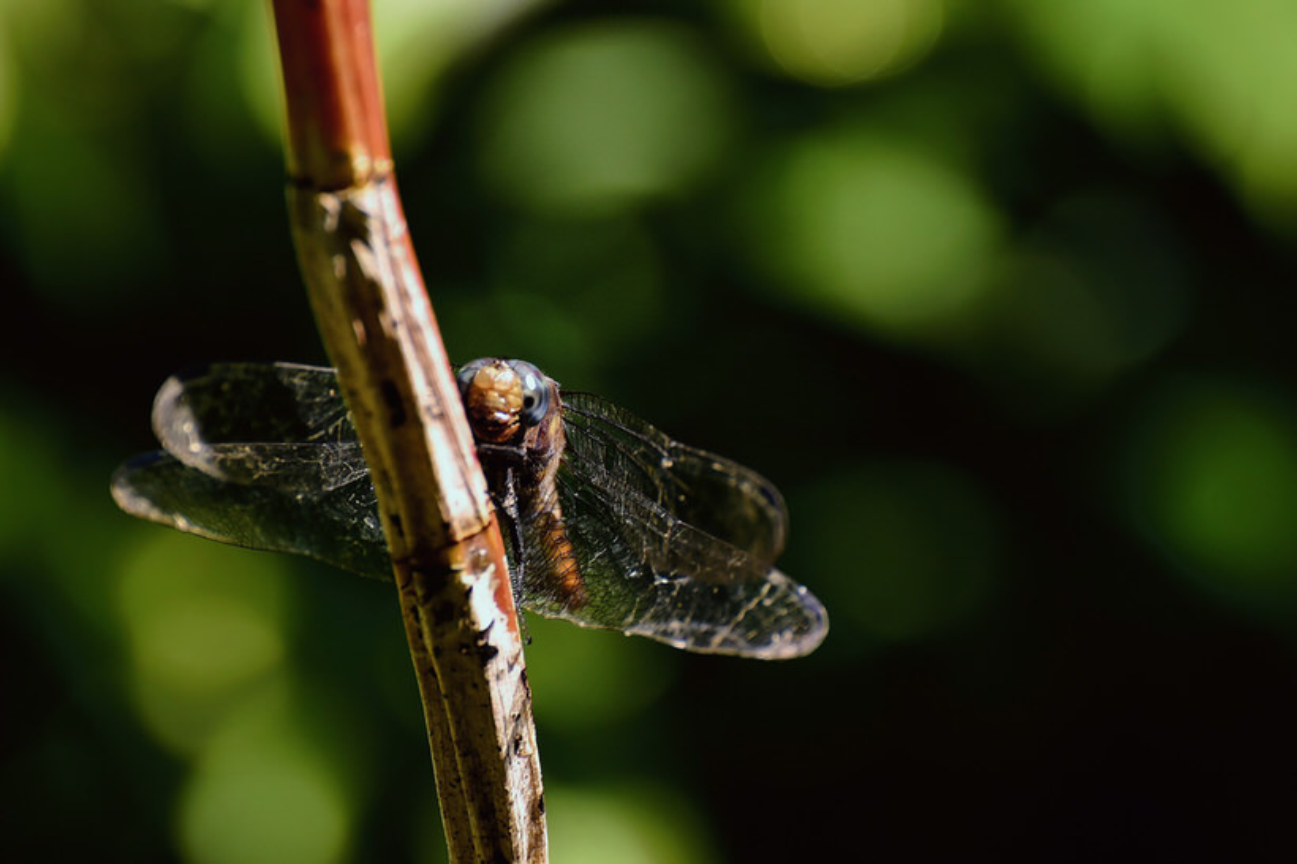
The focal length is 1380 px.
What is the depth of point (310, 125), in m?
0.069
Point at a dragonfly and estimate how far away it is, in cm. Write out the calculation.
Position in the image: (543, 485)
Opposite edges: (157, 428), (821, 605)
Span in pixels = sqrt((821 - 157)^2 + (605 - 428)^2) = 687 px
Physical span: about 5.9 cm
Depth = focal length * physical span / span in pixels = 1380 * 5.9 / 687 = 11.9 cm
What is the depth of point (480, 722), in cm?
8.5
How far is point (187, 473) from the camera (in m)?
0.117
